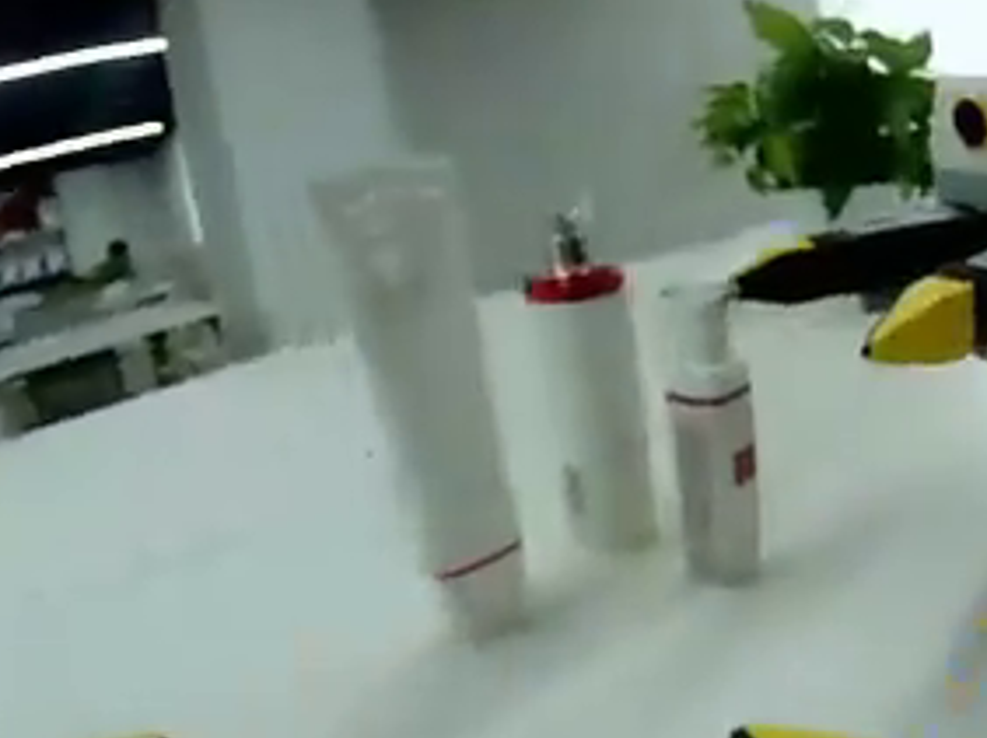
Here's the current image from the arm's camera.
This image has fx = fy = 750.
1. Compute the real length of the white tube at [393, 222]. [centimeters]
~18.3 cm.
